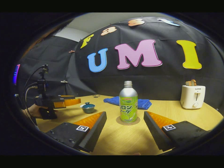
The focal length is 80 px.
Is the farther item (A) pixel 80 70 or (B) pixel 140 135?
(A) pixel 80 70

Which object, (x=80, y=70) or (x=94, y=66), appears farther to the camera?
(x=80, y=70)

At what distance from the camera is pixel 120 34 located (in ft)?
1.903

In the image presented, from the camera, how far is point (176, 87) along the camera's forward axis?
401 mm

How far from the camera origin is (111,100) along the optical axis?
0.570 metres

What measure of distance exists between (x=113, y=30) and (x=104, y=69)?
1.688 feet

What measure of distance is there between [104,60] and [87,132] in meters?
0.718

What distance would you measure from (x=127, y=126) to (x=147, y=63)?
50.6cm

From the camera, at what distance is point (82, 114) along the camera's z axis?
0.371 m

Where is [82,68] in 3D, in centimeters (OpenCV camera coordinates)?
(-43.1, -24.3, 97.2)

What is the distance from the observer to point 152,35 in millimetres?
420

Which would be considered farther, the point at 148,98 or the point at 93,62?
the point at 93,62

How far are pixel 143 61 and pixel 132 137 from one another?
563 millimetres

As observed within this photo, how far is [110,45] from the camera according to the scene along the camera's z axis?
0.660m

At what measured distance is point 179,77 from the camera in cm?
37.5

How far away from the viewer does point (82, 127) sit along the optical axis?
79 mm

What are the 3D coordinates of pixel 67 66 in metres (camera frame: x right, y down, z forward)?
(-0.706, -0.312, 0.980)
